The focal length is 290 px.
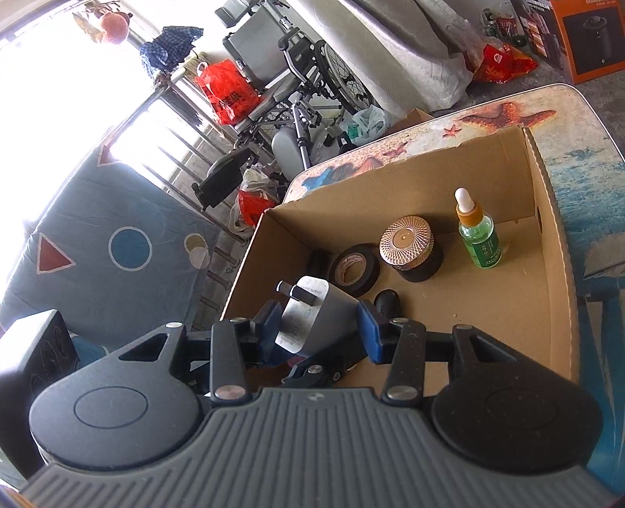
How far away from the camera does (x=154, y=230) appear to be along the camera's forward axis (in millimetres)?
1323

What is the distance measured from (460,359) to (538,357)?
0.19 meters

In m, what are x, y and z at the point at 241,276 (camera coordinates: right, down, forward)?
(-0.085, 0.042, 0.327)

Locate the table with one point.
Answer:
(578, 129)

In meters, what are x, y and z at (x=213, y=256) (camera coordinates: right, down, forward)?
(-0.584, 0.094, 1.592)

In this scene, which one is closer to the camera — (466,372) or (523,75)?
(466,372)

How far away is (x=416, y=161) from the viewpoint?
0.24m

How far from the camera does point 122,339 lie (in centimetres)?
105.9

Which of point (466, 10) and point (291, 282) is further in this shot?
point (466, 10)

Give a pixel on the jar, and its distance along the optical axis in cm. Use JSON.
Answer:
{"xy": [410, 248], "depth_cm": 27.9}

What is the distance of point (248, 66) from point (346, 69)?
0.62m

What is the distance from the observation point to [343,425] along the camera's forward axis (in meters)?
0.05

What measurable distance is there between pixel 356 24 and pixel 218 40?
48.10 inches

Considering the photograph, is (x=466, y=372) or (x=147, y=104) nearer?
(x=466, y=372)

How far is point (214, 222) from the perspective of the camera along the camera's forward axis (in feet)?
5.44

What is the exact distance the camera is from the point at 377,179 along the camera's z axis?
0.28m

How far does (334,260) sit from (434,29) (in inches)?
48.40

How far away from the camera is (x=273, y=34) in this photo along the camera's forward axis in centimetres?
136.8

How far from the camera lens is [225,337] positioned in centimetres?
8.5
